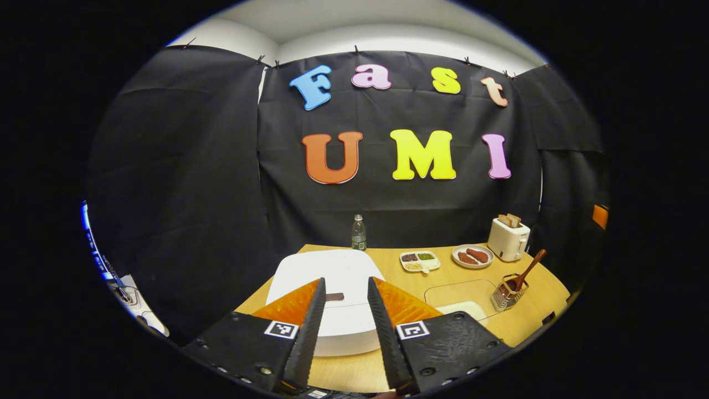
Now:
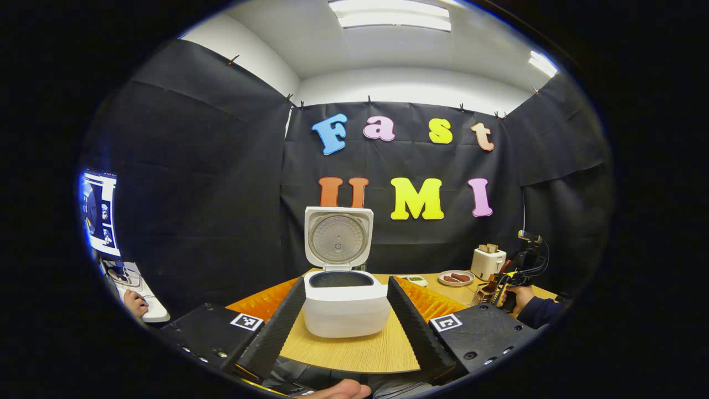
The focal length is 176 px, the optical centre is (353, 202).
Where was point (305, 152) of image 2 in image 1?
[284, 111]
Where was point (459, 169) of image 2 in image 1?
[471, 122]
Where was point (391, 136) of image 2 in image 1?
[386, 84]
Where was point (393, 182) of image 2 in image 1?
[393, 134]
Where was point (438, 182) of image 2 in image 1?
[448, 135]
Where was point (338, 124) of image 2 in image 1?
[320, 76]
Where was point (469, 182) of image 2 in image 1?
[484, 137]
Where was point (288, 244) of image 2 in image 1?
[276, 219]
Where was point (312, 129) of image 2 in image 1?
[290, 85]
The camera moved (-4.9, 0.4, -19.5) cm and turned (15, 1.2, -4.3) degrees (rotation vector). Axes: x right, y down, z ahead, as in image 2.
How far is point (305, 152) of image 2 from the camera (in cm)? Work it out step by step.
Match in image 1: (284, 111)
Lens distortion: too large to triangulate
Estimated depth ≈ 119.4 cm
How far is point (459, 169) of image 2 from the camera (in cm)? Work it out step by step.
Match in image 1: (471, 122)
Lens distortion: too large to triangulate
Estimated depth ≈ 107.5 cm
